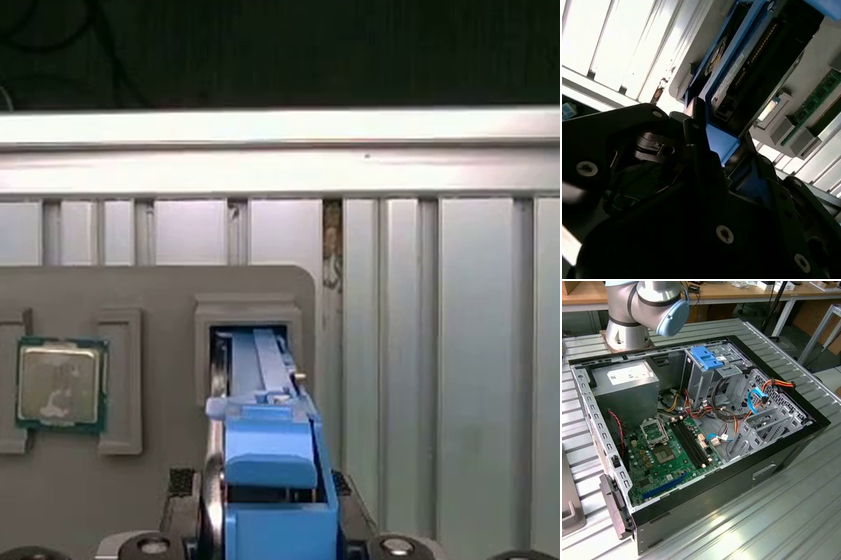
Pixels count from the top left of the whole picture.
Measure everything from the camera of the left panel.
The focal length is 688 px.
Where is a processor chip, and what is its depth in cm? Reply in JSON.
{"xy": [61, 386], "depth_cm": 27.4}
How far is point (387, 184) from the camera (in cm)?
28.9
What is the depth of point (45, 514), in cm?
28.7
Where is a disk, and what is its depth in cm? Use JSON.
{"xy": [255, 373], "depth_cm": 18.0}
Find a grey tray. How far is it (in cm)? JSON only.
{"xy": [160, 293], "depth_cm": 28.3}
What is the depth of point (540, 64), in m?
1.107
